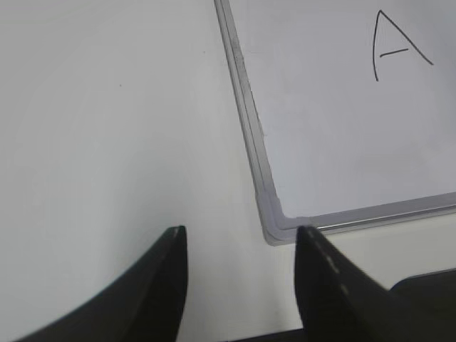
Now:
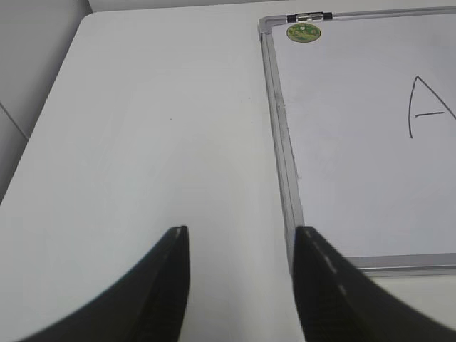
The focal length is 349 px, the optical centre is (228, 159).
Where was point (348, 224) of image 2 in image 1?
[318, 179]
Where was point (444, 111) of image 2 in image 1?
[409, 48]
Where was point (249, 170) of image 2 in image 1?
[211, 132]
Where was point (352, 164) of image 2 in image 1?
[318, 115]
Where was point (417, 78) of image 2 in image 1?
[380, 12]
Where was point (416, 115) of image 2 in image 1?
[381, 55]
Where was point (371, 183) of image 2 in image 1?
[338, 133]
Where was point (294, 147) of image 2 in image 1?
[257, 101]
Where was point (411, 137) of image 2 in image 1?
[377, 80]
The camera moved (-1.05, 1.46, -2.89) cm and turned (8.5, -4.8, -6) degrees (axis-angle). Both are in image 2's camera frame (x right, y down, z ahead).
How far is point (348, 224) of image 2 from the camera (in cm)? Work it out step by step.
In image 1: (318, 179)
Lens distortion: small
Corrected for the turn = (318, 179) rotated by (-8.5, 4.8, 6) degrees = (347, 244)
Shift in y = 244 − 224 = 20 px
Pixels from centre = 244 − 159 = 85 px
Depth = (focal length × move down − pixels from centre × move ahead) ÷ shift = (349 × 1.46 − 85 × (-2.89)) ÷ 20 = (509.54 − (-245.65)) ÷ 20 = 755.19 ÷ 20 = 37.8 cm
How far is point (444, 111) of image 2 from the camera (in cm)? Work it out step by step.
In image 1: (409, 48)
Lens distortion: small
Corrected for the turn = (409, 48) rotated by (-8.5, 4.8, 6) degrees = (450, 120)
Shift in y = 120 − 111 = 9 px, too small to triangulate
Estimated depth ≈ 46.3 cm
